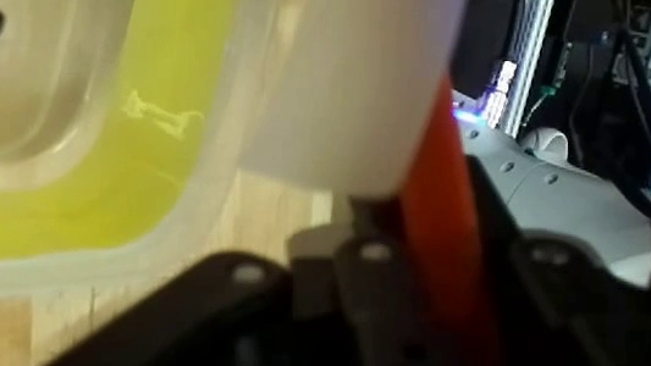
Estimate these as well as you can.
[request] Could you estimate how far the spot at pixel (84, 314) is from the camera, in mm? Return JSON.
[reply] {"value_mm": 343}
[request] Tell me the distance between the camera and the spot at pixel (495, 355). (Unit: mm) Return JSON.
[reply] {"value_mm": 128}
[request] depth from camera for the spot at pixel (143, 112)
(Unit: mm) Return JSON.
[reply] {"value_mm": 290}
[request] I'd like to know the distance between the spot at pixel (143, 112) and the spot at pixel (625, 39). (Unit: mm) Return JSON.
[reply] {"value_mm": 985}
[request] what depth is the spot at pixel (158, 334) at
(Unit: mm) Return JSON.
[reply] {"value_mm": 107}
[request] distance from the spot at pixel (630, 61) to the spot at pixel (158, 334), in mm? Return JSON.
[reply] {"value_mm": 1172}
